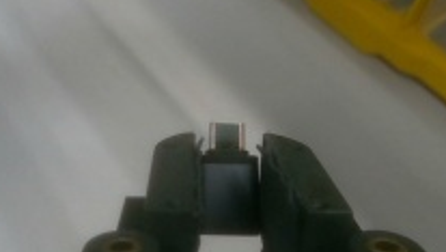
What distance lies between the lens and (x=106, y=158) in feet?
0.759

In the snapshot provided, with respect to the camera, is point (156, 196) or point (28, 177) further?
point (28, 177)

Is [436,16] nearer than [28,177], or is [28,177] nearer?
[28,177]

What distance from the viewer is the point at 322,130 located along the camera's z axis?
0.254 metres

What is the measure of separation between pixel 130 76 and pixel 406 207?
15.9 centimetres

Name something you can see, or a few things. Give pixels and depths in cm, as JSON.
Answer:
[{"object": "small dark block", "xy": [229, 186], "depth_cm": 9.1}]

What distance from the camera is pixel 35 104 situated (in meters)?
0.246

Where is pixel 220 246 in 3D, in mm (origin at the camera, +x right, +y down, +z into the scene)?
(-1, 54, 210)

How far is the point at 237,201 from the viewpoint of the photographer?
0.301ft

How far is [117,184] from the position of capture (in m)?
0.223

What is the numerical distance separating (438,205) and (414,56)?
0.268ft

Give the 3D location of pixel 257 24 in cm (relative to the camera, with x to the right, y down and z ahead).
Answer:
(2.1, -6.3, 29.7)

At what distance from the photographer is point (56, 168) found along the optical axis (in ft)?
0.739

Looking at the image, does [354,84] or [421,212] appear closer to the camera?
[421,212]

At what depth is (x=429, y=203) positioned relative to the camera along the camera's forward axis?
0.234m

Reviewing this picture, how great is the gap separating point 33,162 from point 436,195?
7.86 inches

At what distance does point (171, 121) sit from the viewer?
0.814 ft

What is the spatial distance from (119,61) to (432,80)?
0.569 feet
